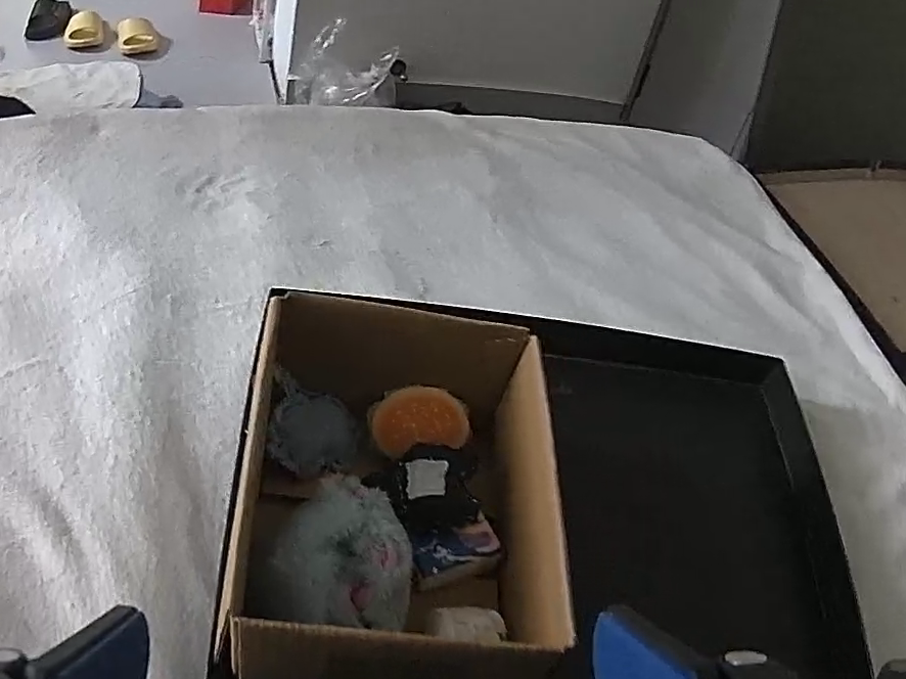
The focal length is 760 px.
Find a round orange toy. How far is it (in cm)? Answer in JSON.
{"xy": [419, 414], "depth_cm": 41.9}
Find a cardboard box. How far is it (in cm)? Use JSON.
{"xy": [357, 350], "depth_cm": 41.4}
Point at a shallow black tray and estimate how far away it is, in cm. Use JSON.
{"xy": [697, 511], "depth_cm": 45.8}
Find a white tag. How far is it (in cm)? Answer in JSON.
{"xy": [424, 474], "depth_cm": 38.6}
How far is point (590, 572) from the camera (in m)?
0.422
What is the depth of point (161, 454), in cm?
43.4
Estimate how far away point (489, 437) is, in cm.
45.4
